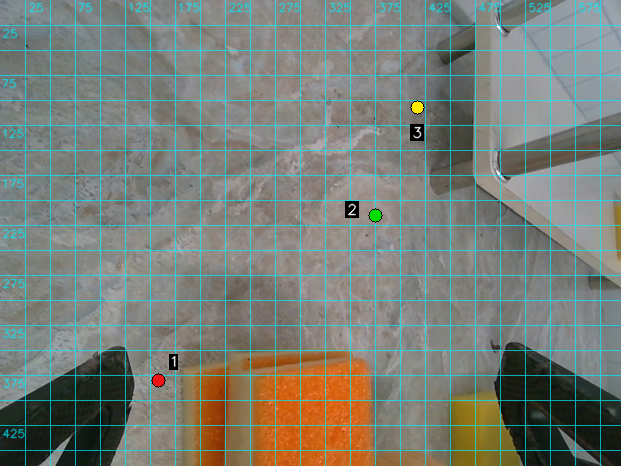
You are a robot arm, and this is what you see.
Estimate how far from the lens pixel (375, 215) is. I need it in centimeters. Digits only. 31.5
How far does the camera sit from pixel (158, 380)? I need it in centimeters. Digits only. 19.4
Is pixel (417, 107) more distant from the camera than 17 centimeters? Yes.
